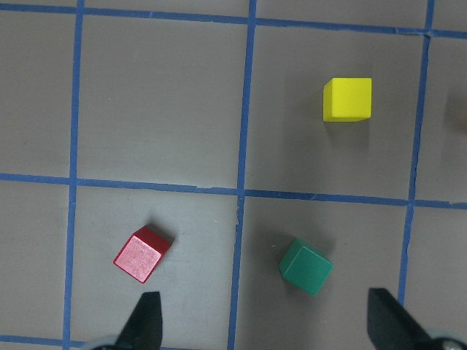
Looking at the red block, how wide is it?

49 mm

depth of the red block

433 mm

